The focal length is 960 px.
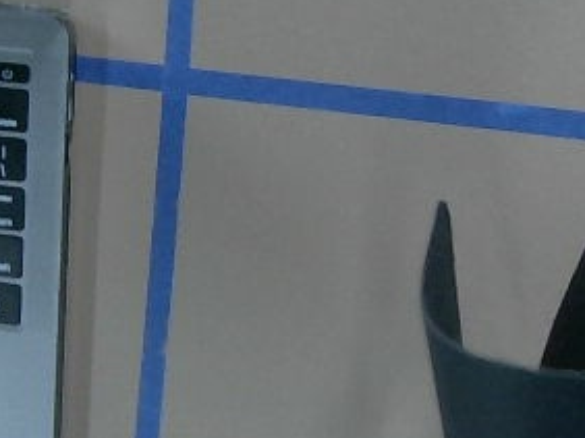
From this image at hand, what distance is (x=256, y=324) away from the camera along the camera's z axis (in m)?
0.370

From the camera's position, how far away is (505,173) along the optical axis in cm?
33.7

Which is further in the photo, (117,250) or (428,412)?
(117,250)

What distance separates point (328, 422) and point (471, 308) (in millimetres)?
71

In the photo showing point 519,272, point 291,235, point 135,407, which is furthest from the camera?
point 135,407

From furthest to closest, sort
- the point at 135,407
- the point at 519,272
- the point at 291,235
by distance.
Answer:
the point at 135,407
the point at 291,235
the point at 519,272

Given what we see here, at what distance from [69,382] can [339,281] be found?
11.9 centimetres

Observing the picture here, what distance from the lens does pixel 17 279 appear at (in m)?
0.389

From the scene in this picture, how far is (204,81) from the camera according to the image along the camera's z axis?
36.8 cm

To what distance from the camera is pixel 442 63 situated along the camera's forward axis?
1.118 feet

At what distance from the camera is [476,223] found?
34.2 centimetres

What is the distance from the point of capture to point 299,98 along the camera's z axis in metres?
0.357

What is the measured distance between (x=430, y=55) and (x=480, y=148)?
38 millimetres

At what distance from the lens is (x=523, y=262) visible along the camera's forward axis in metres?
0.338

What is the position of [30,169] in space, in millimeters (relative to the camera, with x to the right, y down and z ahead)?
(-99, -19, 383)

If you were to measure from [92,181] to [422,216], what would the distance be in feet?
0.427

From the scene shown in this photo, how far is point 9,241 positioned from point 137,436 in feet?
0.298

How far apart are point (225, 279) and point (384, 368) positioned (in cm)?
7.0

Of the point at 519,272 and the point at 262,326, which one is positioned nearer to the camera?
the point at 519,272

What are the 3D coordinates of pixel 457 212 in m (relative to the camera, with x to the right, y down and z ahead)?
(0.060, -0.002, 0.344)

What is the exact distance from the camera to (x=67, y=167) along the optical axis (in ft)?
1.262

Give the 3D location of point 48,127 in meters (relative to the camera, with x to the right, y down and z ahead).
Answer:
(-0.091, -0.034, 0.379)
